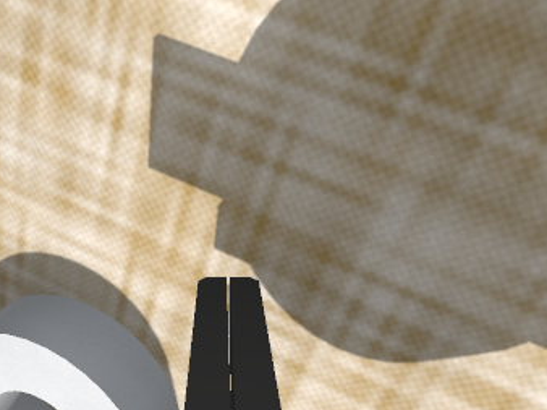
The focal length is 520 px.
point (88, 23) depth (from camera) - 106 mm
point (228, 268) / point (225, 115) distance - 35 mm
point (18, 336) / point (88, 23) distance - 75 mm
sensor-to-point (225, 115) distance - 105 mm
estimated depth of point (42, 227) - 130 mm
